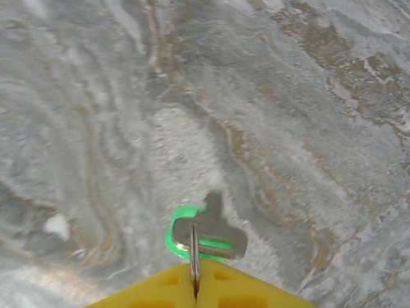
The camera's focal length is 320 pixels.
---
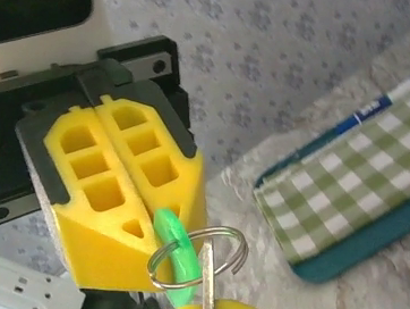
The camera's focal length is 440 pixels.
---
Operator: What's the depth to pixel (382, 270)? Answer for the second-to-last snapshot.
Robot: Pixel (382, 270) has a depth from the camera of 0.231 metres.
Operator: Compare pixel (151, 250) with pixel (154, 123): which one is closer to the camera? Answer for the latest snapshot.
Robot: Of pixel (151, 250) and pixel (154, 123), nearest the camera position is pixel (151, 250).
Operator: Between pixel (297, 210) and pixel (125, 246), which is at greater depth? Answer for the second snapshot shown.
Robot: Of pixel (297, 210) and pixel (125, 246), the one with the larger depth is pixel (297, 210).
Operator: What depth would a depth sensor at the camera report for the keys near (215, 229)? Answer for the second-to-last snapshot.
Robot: Judging by eye, the keys near (215, 229) are 0.238 metres from the camera.
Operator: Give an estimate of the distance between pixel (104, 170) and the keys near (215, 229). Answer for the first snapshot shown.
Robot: The distance separating pixel (104, 170) and the keys near (215, 229) is roughly 0.095 metres.
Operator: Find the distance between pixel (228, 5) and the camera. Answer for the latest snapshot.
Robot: Pixel (228, 5) lies at roughly 0.698 metres from the camera.
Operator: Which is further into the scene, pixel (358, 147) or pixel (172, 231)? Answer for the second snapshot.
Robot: Looking at pixel (358, 147) and pixel (172, 231), the one further back is pixel (358, 147).
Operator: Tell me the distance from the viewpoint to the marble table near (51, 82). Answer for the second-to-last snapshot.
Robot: The range from the camera to the marble table near (51, 82) is 0.248 metres.
